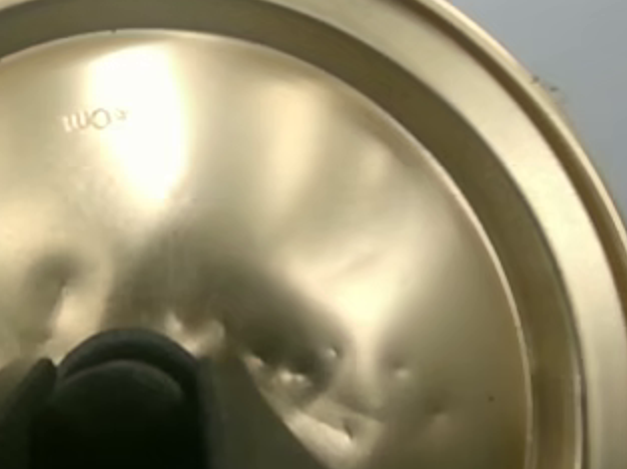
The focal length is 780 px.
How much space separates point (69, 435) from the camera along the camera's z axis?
0.11 meters

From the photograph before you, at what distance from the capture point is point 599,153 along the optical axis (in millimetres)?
542

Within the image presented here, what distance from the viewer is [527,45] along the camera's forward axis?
1.667 feet

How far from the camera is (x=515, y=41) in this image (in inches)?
19.87

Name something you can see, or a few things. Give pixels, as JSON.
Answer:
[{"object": "golden lid", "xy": [155, 121]}]
